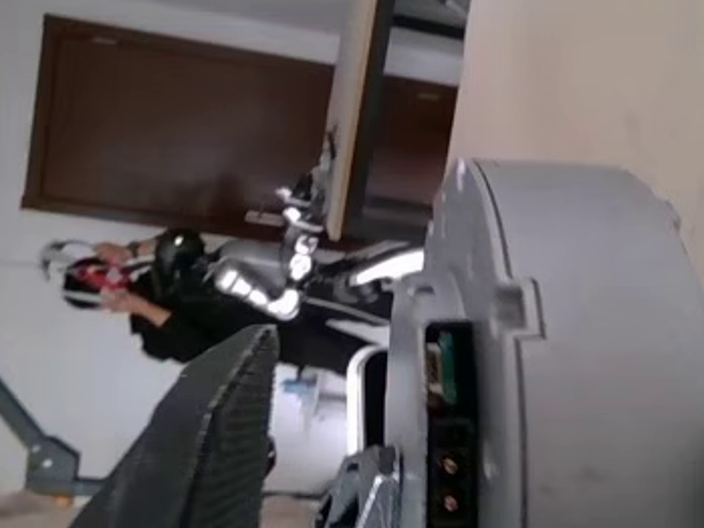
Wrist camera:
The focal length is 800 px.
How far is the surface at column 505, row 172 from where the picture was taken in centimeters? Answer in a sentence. Measured from the camera, the surface at column 505, row 172 is 10.6 cm away.
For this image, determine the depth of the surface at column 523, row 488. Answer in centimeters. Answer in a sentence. The scene depth at the surface at column 523, row 488 is 8.1 cm.
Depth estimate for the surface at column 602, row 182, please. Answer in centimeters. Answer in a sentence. Seen from the camera, the surface at column 602, row 182 lies at a depth of 10.5 cm.
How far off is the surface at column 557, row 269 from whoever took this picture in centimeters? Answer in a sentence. The surface at column 557, row 269 appears at a camera distance of 9.1 cm.
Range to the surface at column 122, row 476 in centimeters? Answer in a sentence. In this image, the depth of the surface at column 122, row 476 is roughly 7.8 cm.
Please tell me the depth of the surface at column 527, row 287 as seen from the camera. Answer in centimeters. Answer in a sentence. The surface at column 527, row 287 appears at a camera distance of 9.0 cm.
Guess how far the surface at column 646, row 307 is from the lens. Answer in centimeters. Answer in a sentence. Relative to the camera, the surface at column 646, row 307 sits at a depth of 8.9 cm.
